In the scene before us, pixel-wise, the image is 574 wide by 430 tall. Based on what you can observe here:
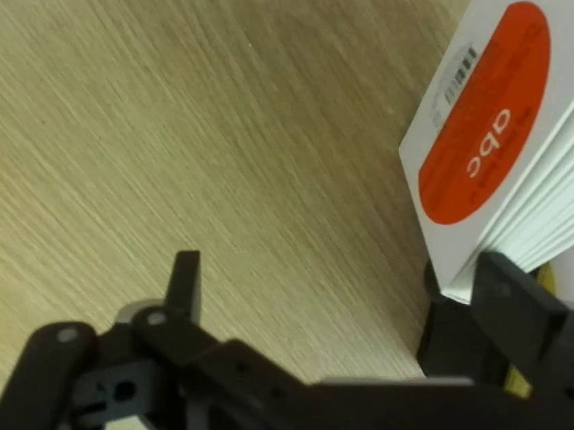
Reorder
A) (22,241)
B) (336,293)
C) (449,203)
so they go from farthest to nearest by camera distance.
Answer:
1. (336,293)
2. (22,241)
3. (449,203)

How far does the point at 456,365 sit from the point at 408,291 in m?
0.045

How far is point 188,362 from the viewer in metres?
0.094

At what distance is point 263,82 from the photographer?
0.236 m

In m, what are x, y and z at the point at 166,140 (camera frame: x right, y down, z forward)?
(-0.058, -0.036, 0.236)

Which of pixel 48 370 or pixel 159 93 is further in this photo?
pixel 159 93

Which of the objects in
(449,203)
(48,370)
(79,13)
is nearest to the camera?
(48,370)

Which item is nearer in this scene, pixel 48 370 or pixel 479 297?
pixel 48 370

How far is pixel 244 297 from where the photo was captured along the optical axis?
26.2 centimetres

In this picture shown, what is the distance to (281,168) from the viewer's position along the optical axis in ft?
0.811

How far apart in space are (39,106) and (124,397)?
16.4 cm

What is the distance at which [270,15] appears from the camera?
0.228 m

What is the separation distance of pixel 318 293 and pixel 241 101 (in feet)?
0.352

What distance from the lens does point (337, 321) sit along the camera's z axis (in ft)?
0.898

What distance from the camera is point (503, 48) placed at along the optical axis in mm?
172

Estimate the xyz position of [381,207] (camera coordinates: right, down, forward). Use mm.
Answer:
(48, -4, 260)

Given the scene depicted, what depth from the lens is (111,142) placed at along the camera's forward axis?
0.232m

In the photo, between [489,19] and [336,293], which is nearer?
[489,19]

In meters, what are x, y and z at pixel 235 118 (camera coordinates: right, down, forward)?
(-0.025, -0.046, 0.238)

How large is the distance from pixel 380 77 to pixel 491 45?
69mm

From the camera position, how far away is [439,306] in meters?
0.267

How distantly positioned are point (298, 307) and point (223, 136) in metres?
0.099

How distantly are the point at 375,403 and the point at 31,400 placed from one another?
0.061 metres
